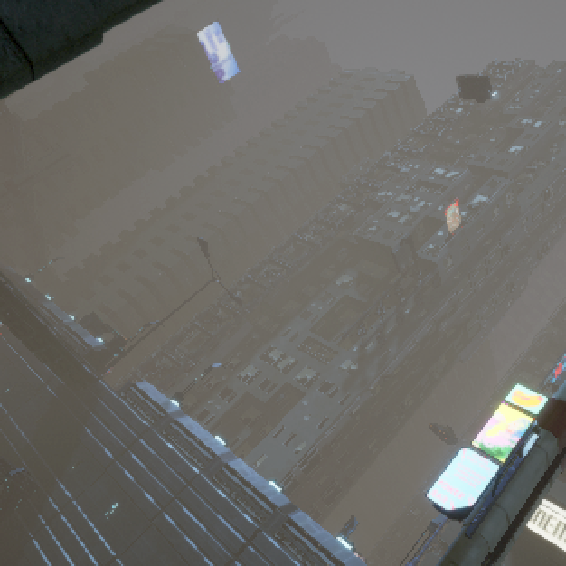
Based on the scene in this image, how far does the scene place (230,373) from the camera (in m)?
61.5

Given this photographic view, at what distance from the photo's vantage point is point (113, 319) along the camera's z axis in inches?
3128

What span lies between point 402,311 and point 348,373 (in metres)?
8.11

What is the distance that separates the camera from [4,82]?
4626mm

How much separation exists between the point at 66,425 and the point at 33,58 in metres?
42.3

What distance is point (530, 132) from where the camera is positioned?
70.5 metres

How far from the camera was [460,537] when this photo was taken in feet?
45.5

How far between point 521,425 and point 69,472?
32.3m

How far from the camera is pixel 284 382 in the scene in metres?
57.6

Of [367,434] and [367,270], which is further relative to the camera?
[367,270]

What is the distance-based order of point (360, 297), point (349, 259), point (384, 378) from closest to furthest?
point (384, 378) → point (360, 297) → point (349, 259)

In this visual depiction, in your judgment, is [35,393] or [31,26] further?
[35,393]

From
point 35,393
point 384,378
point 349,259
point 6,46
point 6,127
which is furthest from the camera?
point 6,127

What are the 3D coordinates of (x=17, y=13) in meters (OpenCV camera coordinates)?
(-1.83, -1.90, 4.51)

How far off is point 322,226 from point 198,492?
4624 cm

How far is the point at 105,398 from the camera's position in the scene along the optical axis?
43.4m

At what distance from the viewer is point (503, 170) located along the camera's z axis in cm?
6687

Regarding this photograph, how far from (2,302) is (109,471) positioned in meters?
12.6

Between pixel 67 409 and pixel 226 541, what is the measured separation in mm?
18473

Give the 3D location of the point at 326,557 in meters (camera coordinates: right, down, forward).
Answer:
(2.35, 13.82, 28.59)

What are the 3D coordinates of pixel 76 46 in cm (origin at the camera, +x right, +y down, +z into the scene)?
(-155, -184, 487)

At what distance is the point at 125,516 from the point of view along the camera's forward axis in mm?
35196
